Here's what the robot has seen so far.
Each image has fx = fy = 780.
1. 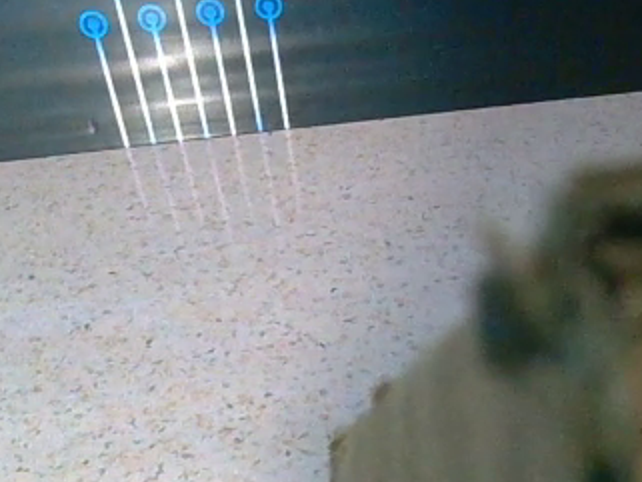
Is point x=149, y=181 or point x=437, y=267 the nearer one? point x=437, y=267
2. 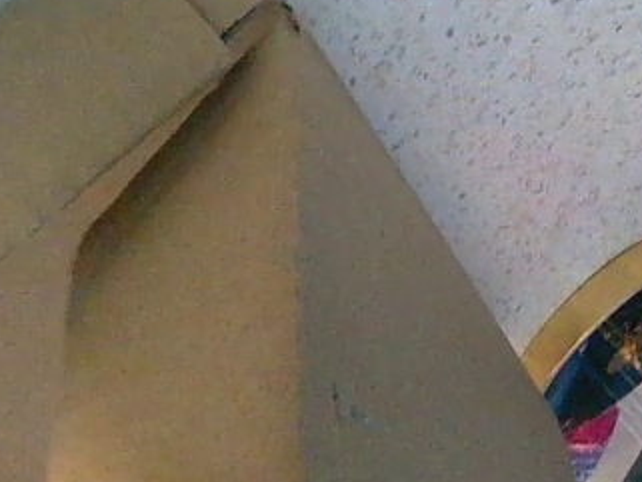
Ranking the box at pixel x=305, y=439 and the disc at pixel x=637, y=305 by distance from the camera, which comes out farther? disc
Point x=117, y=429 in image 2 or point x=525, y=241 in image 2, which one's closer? point x=117, y=429 in image 2
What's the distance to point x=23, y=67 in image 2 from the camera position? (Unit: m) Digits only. 0.15
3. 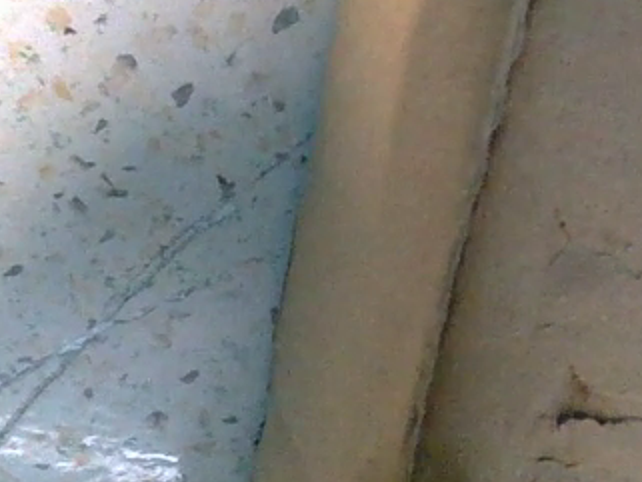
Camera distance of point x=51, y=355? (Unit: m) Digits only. 0.12
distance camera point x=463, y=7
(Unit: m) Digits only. 0.08
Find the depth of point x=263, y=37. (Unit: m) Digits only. 0.12
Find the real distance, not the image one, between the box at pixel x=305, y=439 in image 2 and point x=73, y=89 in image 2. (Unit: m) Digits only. 0.08
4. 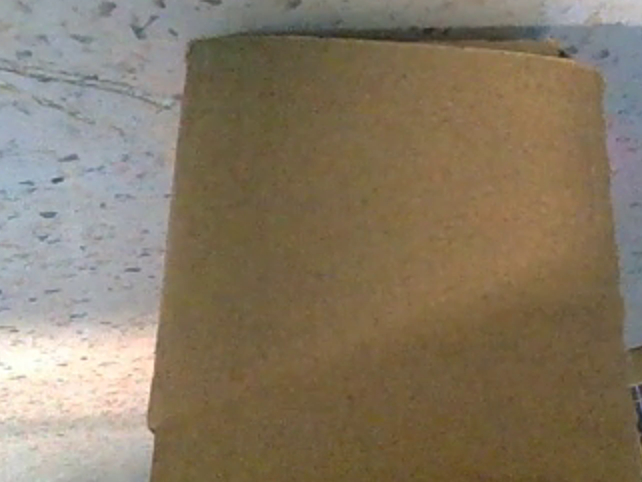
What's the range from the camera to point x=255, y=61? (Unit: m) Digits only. 0.09
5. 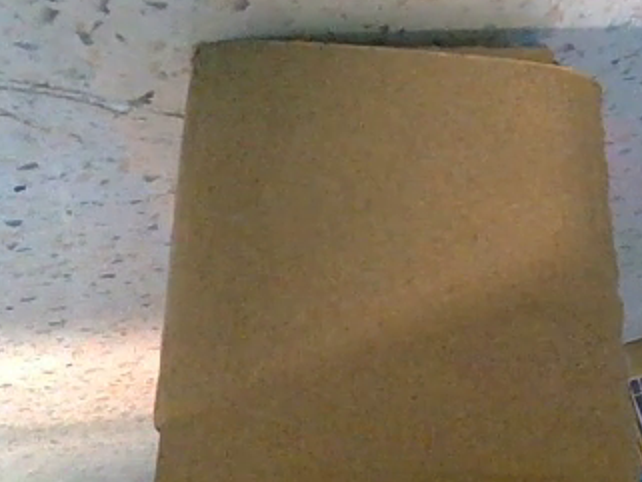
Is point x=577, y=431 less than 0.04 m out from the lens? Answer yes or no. no
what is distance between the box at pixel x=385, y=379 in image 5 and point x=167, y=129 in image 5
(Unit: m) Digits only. 0.06
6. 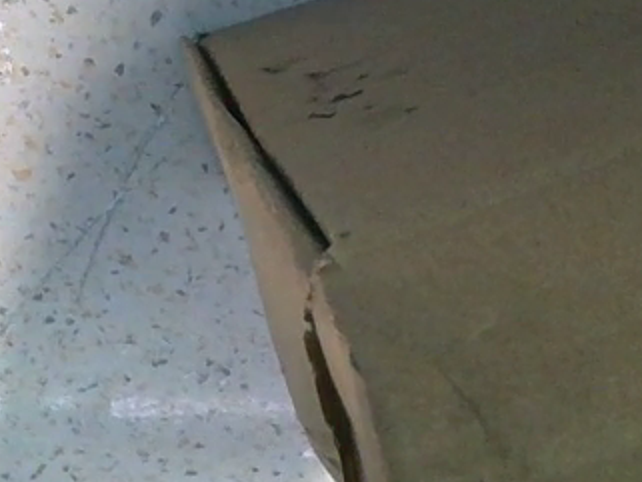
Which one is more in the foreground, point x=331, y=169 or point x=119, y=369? point x=331, y=169
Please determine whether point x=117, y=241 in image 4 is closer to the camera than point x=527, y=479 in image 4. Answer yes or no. no
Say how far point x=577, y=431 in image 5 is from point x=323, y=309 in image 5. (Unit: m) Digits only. 0.03
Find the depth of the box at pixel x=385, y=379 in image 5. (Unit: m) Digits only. 0.08
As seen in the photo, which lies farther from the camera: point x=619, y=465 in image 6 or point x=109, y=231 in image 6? point x=109, y=231 in image 6
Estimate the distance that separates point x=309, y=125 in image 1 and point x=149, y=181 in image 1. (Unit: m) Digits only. 0.12
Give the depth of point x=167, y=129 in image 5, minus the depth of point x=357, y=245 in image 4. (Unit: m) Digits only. 0.04
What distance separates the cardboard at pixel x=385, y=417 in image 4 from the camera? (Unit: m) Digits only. 0.08
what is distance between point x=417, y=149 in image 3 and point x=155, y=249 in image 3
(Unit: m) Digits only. 0.05
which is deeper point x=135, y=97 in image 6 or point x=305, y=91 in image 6 point x=135, y=97 in image 6
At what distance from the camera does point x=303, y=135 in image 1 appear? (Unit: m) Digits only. 0.53
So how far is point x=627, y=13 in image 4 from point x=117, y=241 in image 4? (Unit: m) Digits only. 0.10
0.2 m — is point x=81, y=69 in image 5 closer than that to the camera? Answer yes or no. yes
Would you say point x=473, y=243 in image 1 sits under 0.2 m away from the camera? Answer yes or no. no
